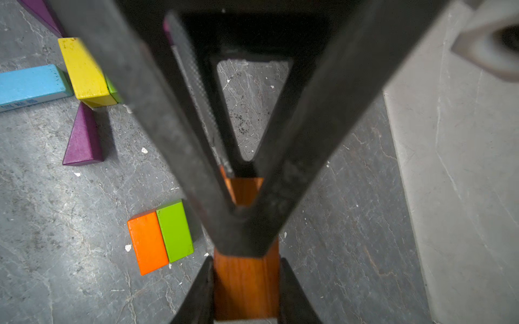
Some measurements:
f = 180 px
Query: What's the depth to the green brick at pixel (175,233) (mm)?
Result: 212 millimetres
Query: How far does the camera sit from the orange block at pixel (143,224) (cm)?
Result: 20.0 centimetres
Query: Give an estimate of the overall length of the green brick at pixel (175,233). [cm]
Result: 6.0 centimetres
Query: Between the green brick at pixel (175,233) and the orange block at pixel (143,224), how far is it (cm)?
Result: 3.6 centimetres
